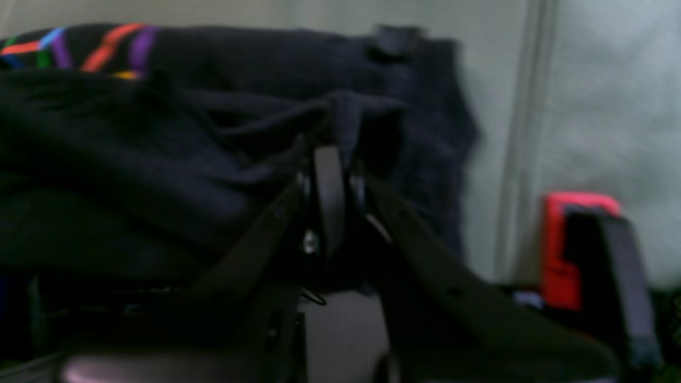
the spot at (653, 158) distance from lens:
5.8 inches.
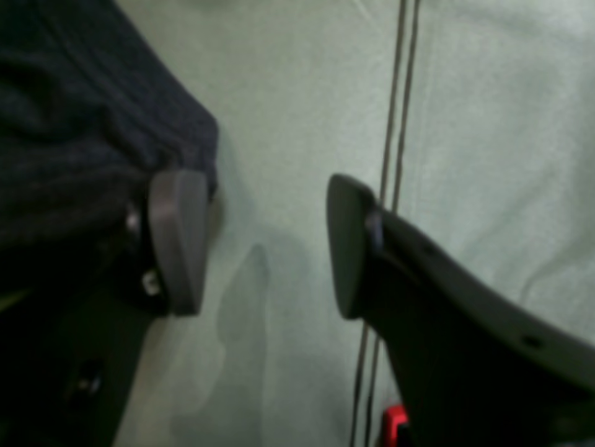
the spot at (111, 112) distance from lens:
4.6 inches.
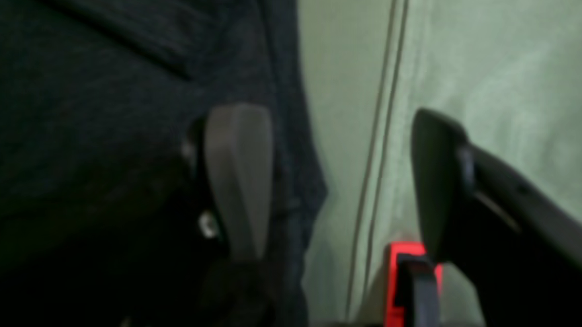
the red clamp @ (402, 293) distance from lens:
7.0 inches.
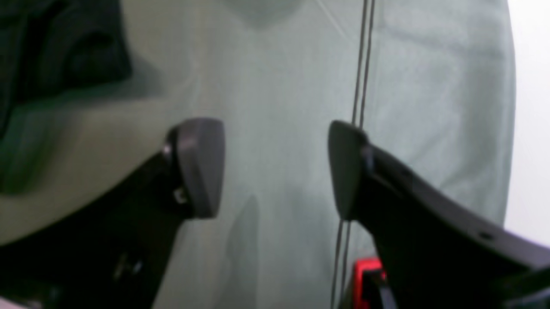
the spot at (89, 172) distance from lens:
6.3 inches.
